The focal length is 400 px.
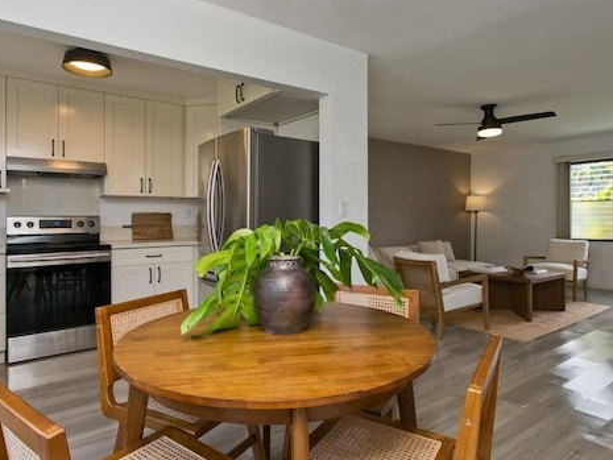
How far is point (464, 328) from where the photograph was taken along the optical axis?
416 centimetres

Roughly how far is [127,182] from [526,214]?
21.7 ft

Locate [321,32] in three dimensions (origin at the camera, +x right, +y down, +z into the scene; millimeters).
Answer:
(95, -1336, 2686)

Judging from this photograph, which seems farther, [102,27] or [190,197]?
[190,197]

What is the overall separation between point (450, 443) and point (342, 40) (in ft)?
8.39

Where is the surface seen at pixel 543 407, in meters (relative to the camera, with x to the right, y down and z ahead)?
(1.41, 1.06, 2.44)

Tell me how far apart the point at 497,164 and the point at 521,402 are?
20.1ft

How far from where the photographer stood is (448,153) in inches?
302

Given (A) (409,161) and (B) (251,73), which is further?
(A) (409,161)

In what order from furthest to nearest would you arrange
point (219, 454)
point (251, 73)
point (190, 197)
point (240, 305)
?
point (190, 197)
point (251, 73)
point (240, 305)
point (219, 454)

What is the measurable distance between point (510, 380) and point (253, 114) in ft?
9.95

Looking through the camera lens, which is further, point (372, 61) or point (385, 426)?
point (372, 61)

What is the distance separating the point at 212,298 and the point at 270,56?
1.85 meters

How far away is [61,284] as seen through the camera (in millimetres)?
3236

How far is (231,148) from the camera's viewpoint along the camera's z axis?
3141 mm

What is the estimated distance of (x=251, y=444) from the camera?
5.45 feet

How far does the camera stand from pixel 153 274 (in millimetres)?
3662

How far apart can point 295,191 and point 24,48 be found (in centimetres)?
227

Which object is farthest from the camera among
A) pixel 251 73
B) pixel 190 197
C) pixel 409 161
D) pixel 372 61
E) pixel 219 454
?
pixel 409 161

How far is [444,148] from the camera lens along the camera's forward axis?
24.7 ft

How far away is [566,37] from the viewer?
2.87m

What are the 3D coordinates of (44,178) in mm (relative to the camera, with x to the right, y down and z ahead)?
(-2453, -482, 3668)

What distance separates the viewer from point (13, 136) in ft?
10.9
